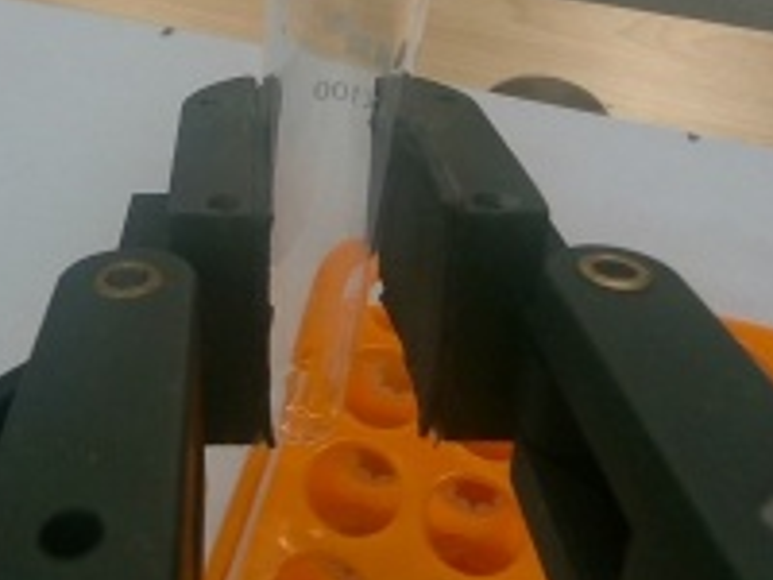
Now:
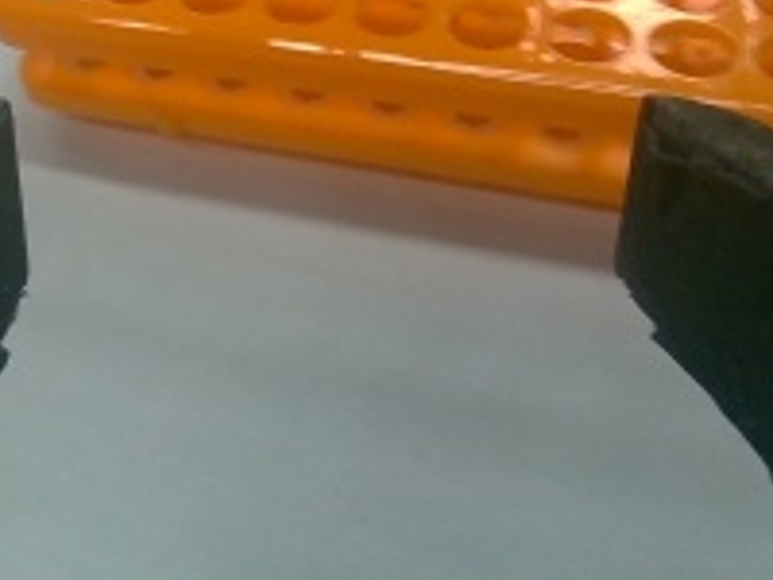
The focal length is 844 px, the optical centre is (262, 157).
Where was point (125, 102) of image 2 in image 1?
out of view
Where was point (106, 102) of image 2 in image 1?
out of view
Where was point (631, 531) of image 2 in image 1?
out of view
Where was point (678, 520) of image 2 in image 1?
out of view
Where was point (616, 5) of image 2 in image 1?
out of view
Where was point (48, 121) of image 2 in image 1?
out of view
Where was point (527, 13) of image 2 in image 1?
out of view
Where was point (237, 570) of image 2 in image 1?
out of view
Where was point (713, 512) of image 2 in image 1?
out of view
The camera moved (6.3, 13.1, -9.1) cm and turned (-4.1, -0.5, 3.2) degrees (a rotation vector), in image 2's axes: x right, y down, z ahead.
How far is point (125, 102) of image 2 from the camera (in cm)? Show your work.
Match in image 1: out of view, so can't triangulate
Depth ~ 23.0 cm
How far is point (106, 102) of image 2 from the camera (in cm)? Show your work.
Match in image 1: out of view, so can't triangulate
Depth ~ 23.3 cm
